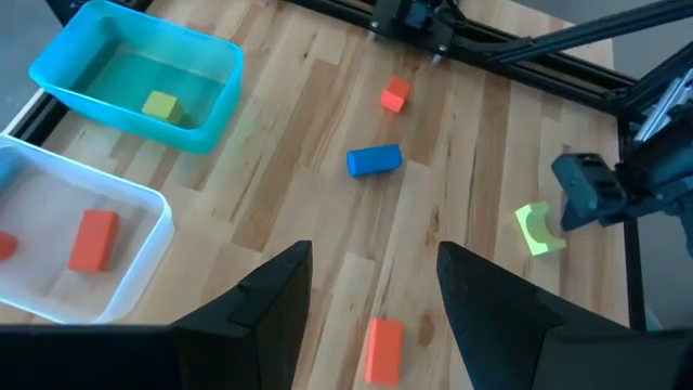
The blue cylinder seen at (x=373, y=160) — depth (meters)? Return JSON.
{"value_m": 0.420}
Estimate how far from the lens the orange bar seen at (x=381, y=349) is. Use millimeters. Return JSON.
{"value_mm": 353}
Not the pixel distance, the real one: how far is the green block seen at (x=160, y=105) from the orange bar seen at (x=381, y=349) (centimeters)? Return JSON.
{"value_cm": 35.8}
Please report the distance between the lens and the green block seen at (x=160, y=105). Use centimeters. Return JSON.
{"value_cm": 39.4}
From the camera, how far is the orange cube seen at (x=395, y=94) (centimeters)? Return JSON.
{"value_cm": 46.0}
